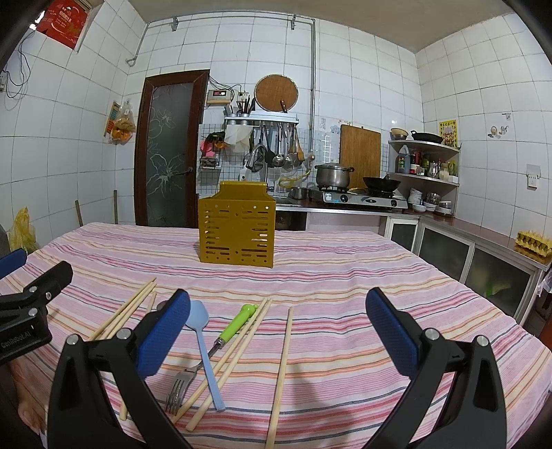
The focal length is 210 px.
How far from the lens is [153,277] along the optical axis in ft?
1.07

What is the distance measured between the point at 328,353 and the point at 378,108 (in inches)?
86.05

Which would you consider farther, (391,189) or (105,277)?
(391,189)

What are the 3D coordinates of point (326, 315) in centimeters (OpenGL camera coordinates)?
(6.7, -12.0, -26.5)

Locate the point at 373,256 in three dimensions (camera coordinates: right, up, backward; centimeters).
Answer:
(23.3, -7.1, -47.2)

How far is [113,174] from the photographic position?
4.961ft

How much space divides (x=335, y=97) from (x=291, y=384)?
6.675 ft

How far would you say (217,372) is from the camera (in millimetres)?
163

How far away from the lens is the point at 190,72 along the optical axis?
141.2 centimetres

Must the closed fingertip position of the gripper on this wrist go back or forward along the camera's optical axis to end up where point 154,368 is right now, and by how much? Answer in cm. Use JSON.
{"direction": "back", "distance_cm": 7.0}

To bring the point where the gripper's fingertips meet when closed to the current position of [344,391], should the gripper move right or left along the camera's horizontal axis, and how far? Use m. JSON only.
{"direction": "right", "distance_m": 0.060}

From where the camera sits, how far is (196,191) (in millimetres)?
1697

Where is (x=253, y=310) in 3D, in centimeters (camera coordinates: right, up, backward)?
(-3.1, -10.9, -26.3)

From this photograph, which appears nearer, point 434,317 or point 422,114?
point 434,317

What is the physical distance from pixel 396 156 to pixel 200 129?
6.010 feet

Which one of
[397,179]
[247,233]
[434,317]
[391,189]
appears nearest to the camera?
[434,317]

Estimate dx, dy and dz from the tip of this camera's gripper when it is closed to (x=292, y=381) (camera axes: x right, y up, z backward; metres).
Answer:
(0.013, -0.107, -0.030)

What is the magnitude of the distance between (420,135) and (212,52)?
2028 millimetres

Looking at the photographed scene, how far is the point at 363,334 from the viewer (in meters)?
0.22

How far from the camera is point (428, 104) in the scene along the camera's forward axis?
5.290 feet

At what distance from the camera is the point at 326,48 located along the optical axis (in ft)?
4.84

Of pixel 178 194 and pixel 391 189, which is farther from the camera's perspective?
pixel 178 194

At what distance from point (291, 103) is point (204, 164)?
88.6cm

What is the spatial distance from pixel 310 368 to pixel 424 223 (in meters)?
1.55

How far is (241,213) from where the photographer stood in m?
0.40

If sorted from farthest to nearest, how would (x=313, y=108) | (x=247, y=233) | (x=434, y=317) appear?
(x=313, y=108) → (x=247, y=233) → (x=434, y=317)

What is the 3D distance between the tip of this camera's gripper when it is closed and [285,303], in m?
0.18
